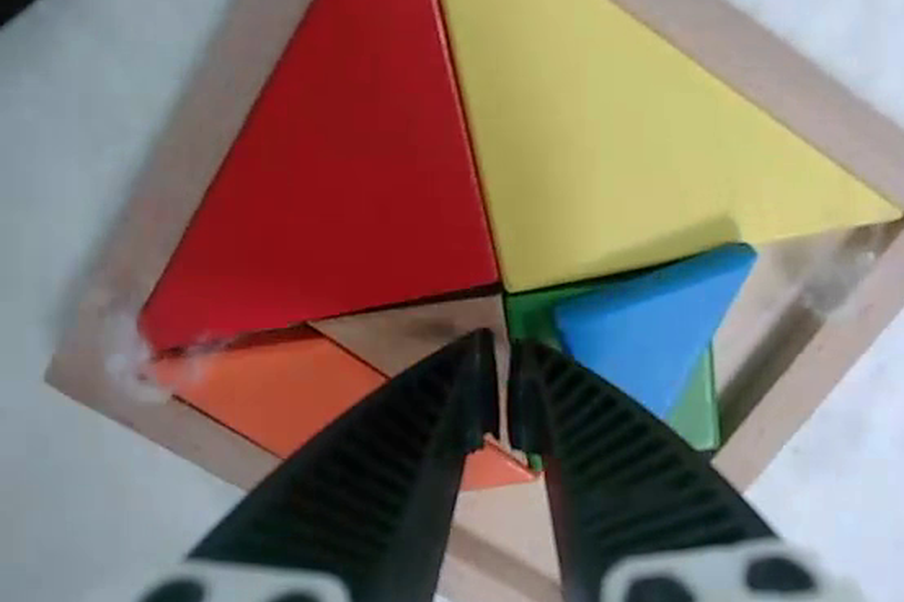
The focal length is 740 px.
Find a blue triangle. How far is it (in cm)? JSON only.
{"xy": [653, 323], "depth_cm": 12.8}
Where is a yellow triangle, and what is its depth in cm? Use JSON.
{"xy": [620, 136], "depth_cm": 12.5}
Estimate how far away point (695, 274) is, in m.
0.126
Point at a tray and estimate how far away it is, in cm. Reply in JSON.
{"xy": [214, 103], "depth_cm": 12.9}
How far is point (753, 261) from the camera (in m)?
0.127
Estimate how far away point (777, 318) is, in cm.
14.3
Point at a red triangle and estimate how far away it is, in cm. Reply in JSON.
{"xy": [345, 170], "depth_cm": 12.8}
